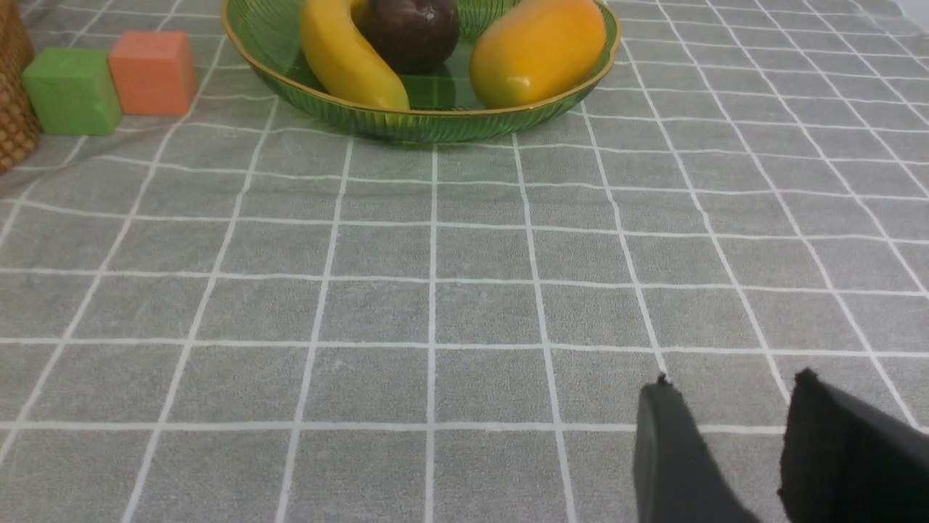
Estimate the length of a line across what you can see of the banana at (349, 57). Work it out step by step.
Physical size: about 3.9 cm
Edges: (314, 73), (372, 48)
Size in the image = sqrt((372 - 314)^2 + (73 - 48)^2) = 63 px
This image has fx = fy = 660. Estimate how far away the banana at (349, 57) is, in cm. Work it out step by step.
Depth = focal length * physical size / size in the image = 660 * 3.9 / 63 = 40.9 cm
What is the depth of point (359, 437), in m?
0.24
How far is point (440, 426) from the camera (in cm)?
25.0
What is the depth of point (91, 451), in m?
0.23
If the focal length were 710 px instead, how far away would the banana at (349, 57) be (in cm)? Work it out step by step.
Depth = focal length * physical size / size in the image = 710 * 3.9 / 63 = 44.0 cm
